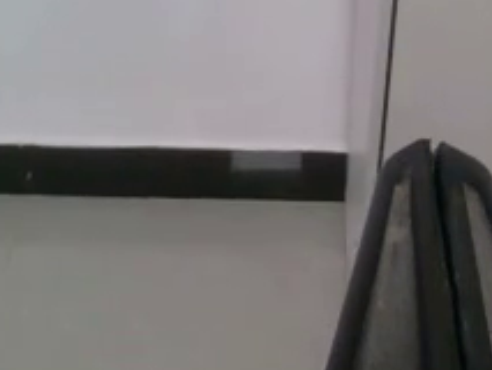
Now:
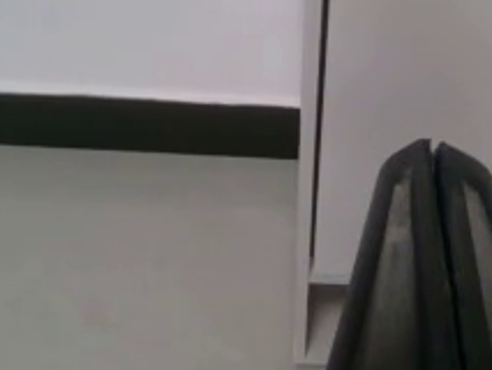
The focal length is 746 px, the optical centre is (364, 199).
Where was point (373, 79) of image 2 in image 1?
[431, 88]
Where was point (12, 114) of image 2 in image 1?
[94, 165]
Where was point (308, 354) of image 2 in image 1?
hidden
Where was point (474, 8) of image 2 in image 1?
out of view
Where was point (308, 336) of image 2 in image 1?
hidden
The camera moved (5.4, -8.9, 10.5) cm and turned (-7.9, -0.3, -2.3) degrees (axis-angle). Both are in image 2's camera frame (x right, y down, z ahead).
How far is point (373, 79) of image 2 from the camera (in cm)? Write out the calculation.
In image 1: (431, 88)
Lens distortion: small
With the camera's turn undone = (431, 88) rotated by (7.9, 0.3, 2.3) degrees = (444, -17)
Parallax in y = -17 - 79 = -96 px
Pixels from centre = -17 - 199 = -216 px
Depth = (focal length · move down - pixels from centre · move ahead) / parallax = (746 · (-8.9) - (-216) · 10.5) / (-96) = (-6639.4 - (-2268)) / (-96) = -4371.4 / (-96) = 45.5 cm
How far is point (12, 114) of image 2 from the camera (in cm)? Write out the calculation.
In image 1: (94, 165)
Lens distortion: small
With the camera's turn undone = (94, 165) rotated by (7.9, 0.3, 2.3) degrees = (98, 50)
Parallax in x = 98 - 12 = 86 px
Pixels from centre = 98 - 364 = -266 px
Depth = (focal length · move right - pixels from centre · move ahead) / parallax = (746 · 5.4 - (-266) · 10.5) / 86 = (4028.4 - (-2793)) / 86 = 6821.4 / 86 = 79.3 cm
